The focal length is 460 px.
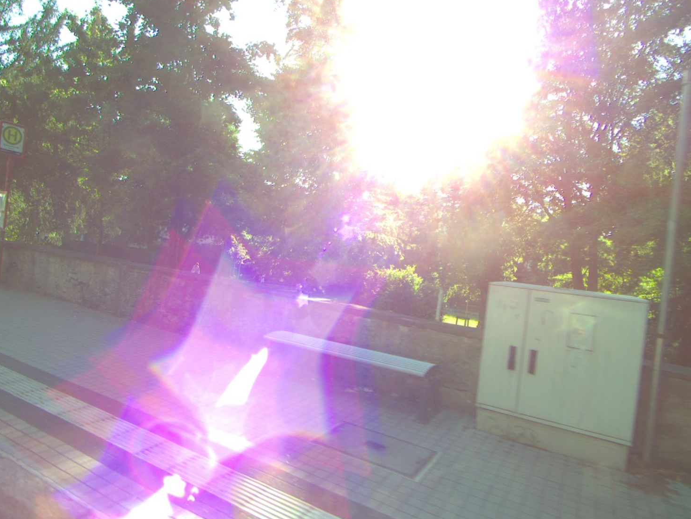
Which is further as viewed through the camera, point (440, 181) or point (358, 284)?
point (358, 284)

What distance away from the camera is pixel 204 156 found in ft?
30.0

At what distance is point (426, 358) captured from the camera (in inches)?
190

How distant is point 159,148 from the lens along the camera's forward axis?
9.65 meters

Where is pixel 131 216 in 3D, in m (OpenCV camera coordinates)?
(-4.26, -0.83, 8.94)

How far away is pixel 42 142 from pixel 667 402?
13.4 m

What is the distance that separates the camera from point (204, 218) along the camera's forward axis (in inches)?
422

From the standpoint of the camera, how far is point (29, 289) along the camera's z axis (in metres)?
8.39

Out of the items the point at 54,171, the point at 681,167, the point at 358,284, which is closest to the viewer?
the point at 681,167

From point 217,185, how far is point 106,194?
4.26m

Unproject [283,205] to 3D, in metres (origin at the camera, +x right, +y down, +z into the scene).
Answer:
(-2.70, -2.19, 19.76)

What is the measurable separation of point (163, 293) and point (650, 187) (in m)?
8.00

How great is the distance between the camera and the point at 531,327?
401cm

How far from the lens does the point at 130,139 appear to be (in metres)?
9.18

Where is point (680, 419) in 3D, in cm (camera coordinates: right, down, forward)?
(262, 121, 385)

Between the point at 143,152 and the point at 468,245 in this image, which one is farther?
the point at 143,152

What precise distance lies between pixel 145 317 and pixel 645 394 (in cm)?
619

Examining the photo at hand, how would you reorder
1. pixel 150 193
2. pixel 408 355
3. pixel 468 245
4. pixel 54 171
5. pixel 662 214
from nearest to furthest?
1. pixel 408 355
2. pixel 662 214
3. pixel 468 245
4. pixel 150 193
5. pixel 54 171

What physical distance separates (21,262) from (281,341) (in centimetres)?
678

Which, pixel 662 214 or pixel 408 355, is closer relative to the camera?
pixel 408 355

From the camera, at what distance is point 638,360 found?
367cm

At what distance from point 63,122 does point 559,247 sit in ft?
38.3

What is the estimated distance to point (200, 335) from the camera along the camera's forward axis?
20.4 ft
